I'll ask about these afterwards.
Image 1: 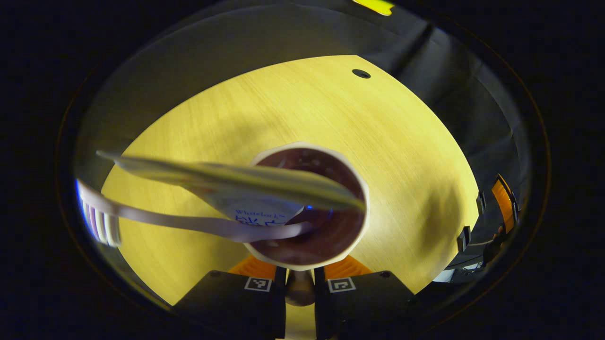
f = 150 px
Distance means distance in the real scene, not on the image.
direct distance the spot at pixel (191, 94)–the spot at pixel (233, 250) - 0.368 metres
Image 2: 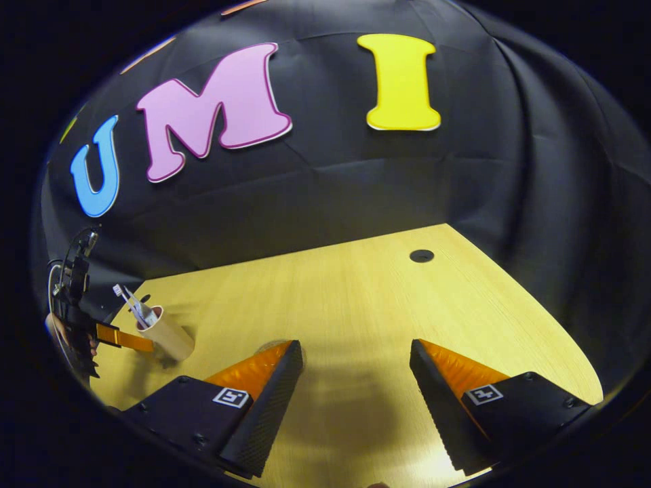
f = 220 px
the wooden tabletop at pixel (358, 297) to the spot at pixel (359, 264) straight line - 0.117 metres
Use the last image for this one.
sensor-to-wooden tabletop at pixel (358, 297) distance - 0.375 metres
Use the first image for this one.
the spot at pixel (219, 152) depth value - 0.222 metres
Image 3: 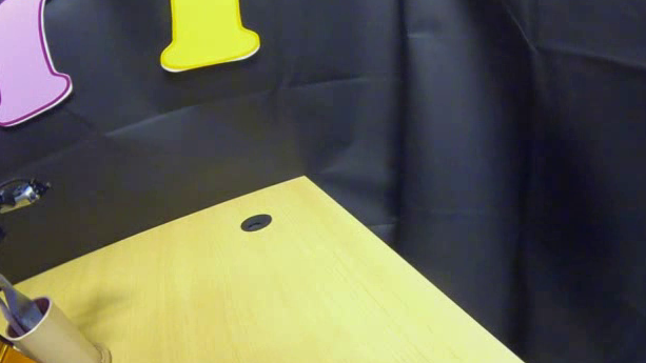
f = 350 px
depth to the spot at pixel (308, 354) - 0.278 metres
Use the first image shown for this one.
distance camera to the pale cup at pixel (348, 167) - 0.083 metres
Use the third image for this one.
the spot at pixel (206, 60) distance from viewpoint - 0.512 metres
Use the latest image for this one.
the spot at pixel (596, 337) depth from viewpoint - 0.378 metres
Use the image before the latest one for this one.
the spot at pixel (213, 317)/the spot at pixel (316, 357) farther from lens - The spot at pixel (213, 317)
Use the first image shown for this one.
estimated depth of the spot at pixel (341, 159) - 0.083 metres
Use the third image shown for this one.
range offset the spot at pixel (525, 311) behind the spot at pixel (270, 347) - 0.247 metres
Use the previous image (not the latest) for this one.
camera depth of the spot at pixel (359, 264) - 0.476 metres
